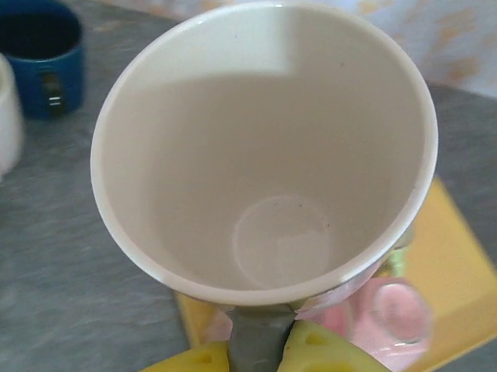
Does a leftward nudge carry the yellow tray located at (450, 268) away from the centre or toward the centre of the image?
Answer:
Toward the centre
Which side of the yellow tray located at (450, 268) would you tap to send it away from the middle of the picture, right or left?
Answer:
Left
